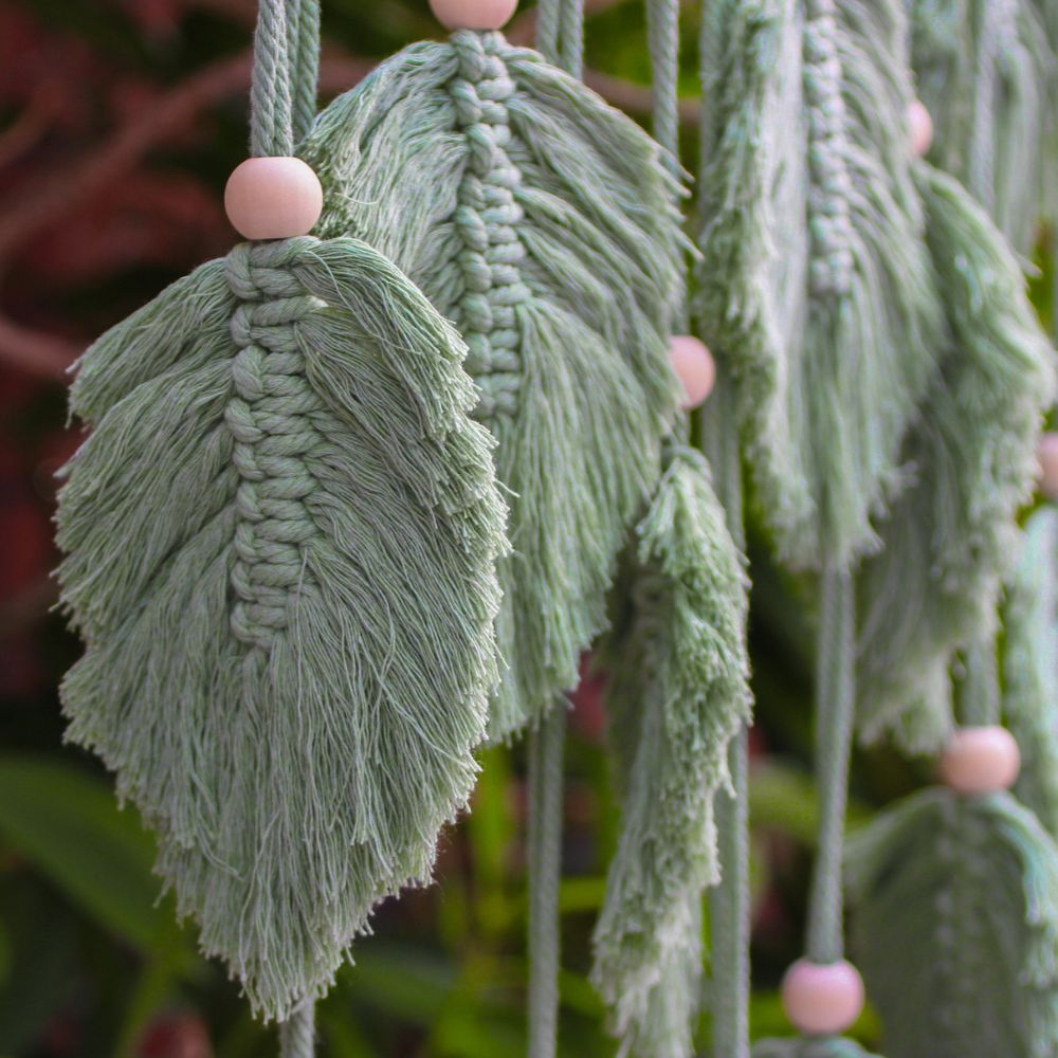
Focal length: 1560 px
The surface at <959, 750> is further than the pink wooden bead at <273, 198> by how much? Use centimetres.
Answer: About 11.1 cm
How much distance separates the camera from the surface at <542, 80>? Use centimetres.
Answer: About 27.6 cm
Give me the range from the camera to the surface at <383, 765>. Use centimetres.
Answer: About 25.5 cm
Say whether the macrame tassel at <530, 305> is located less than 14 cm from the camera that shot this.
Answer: Nope
